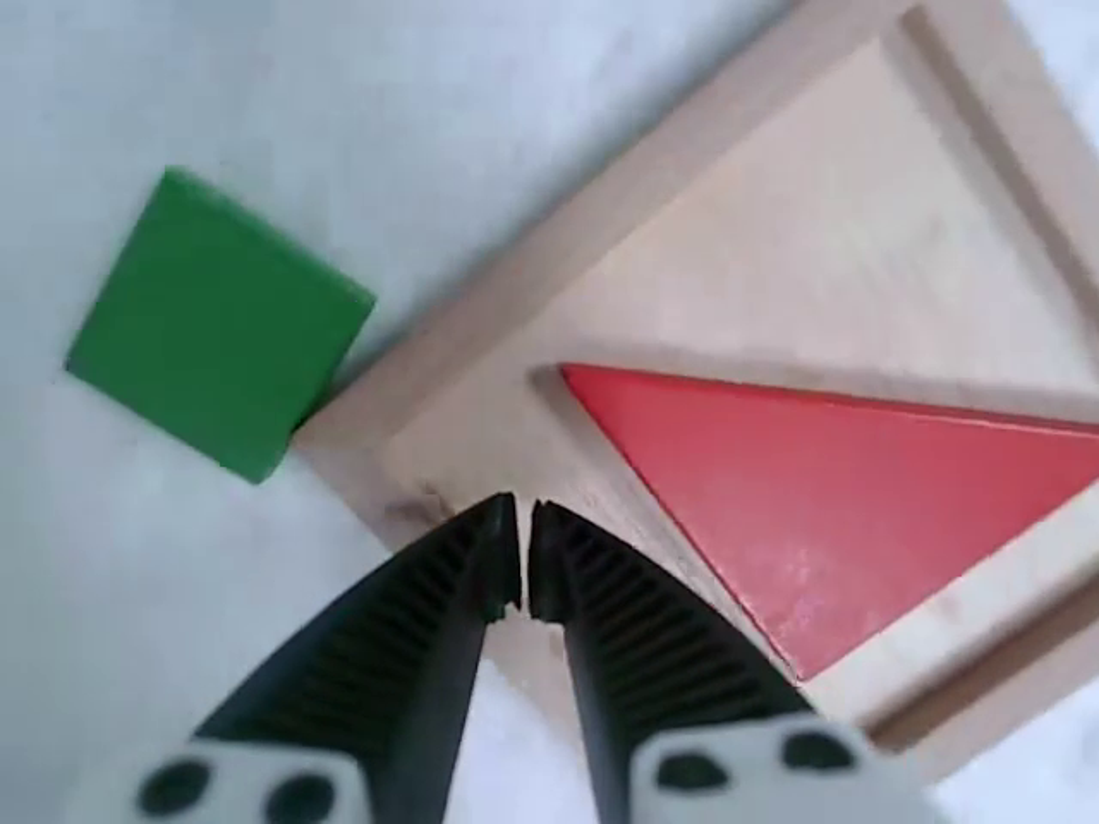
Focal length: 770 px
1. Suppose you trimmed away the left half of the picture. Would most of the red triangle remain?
yes
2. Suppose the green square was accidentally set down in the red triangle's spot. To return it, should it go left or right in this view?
left
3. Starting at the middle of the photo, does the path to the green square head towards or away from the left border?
towards
